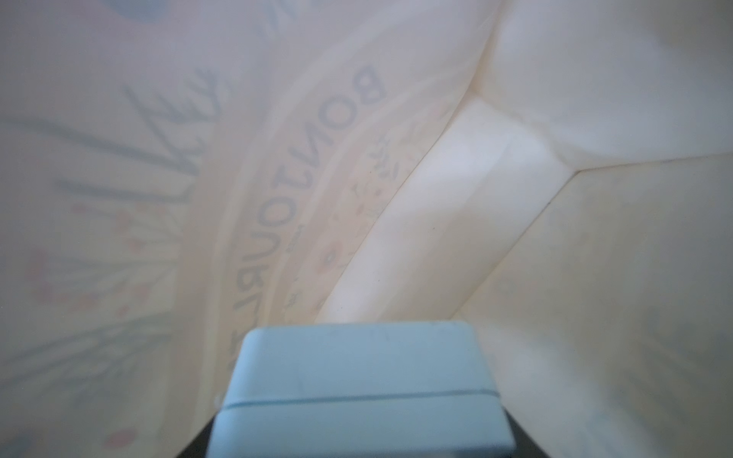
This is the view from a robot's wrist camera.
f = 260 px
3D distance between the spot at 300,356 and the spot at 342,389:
0.013 meters.
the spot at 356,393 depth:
0.058 meters.
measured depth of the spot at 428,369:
0.061 meters.
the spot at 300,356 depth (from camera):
0.064 meters.
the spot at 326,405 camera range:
0.056 meters.
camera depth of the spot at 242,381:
0.060 meters.
